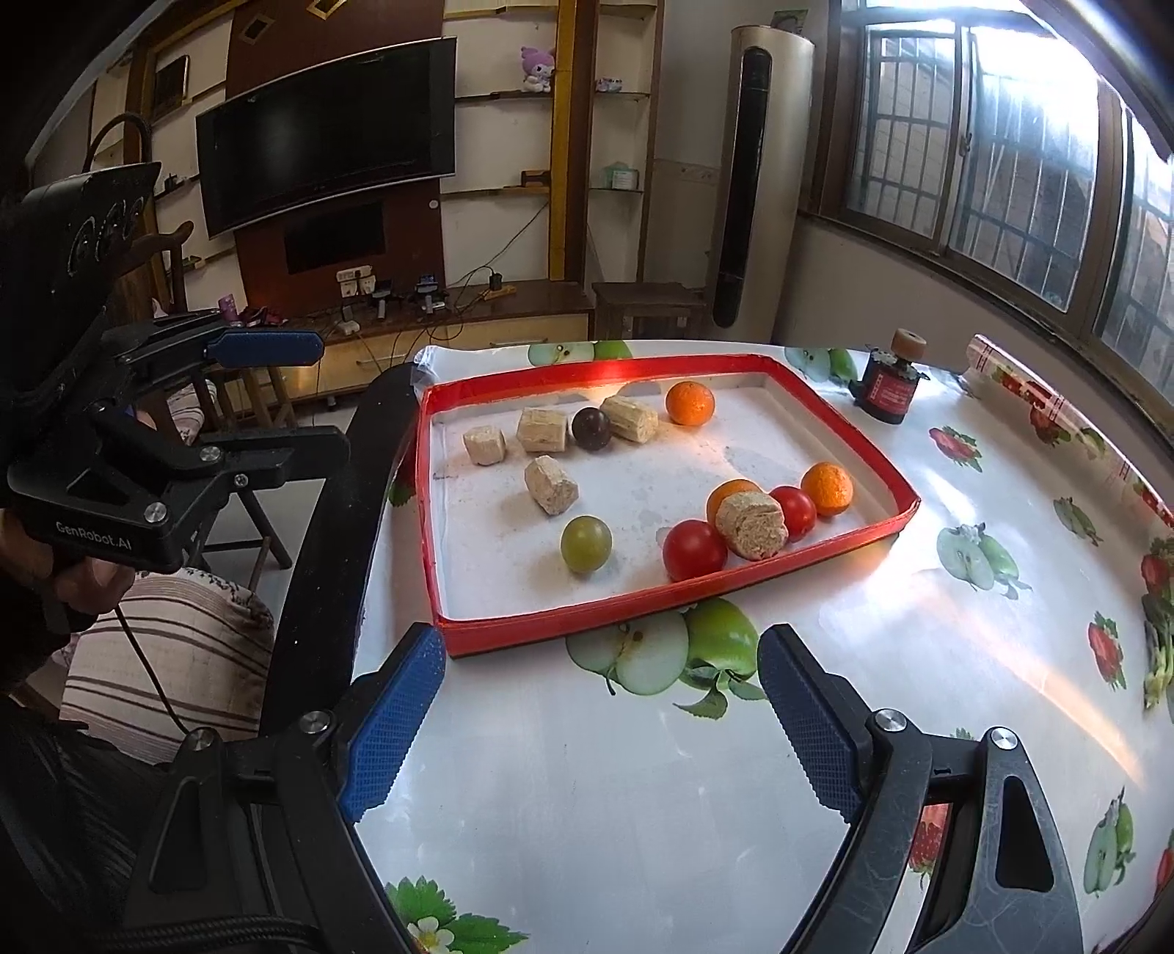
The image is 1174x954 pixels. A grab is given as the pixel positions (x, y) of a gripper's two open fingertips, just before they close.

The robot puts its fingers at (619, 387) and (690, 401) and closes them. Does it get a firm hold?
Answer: No

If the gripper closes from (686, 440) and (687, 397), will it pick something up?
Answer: Yes

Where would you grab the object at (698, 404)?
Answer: [[645, 407], [727, 429]]

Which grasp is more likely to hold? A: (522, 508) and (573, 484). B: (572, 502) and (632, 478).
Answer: A

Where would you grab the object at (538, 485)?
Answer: [[516, 509], [580, 481]]

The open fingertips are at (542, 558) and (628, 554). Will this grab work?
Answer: Yes

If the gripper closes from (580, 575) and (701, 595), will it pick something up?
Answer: No

